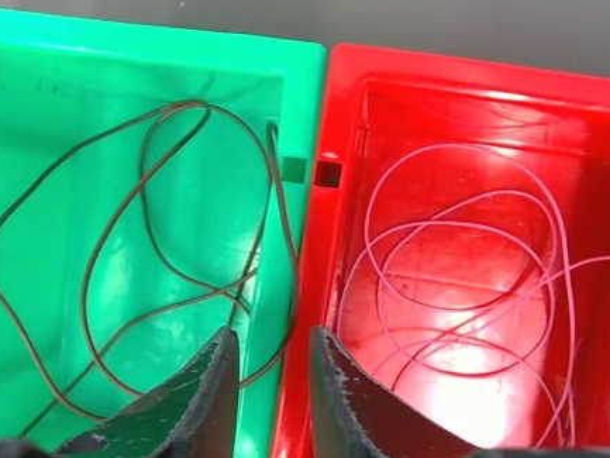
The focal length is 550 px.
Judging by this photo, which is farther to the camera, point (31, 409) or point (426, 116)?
point (31, 409)

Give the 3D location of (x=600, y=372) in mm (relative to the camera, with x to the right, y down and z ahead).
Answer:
(108, 53, 201)

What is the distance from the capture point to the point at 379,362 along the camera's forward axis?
0.226m

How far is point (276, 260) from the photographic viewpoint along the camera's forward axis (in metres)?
0.154

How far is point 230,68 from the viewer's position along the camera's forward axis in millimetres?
154

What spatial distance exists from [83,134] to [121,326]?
0.084 metres

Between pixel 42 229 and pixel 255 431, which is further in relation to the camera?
pixel 42 229

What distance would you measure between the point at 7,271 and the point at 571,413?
0.220 meters

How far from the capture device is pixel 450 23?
22.4 cm

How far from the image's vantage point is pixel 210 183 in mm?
233

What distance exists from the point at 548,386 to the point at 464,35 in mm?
143

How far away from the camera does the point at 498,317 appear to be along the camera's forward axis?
0.220 metres

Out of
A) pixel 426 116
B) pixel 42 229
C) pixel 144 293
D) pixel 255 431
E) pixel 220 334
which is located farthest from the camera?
pixel 144 293

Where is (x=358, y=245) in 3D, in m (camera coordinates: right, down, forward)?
(0.022, 0.007, 0.226)

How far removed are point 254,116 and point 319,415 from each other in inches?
5.78

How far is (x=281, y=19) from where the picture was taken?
0.231 m

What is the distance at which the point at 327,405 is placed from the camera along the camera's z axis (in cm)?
9.4

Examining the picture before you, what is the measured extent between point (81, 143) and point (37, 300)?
0.069m

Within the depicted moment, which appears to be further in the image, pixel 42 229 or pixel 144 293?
pixel 144 293

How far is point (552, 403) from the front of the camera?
0.216 m

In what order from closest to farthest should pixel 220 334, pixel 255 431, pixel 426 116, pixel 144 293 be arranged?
pixel 220 334, pixel 255 431, pixel 426 116, pixel 144 293

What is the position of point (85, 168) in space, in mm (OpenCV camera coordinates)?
(-95, -26, 237)

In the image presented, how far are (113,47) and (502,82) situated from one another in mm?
106
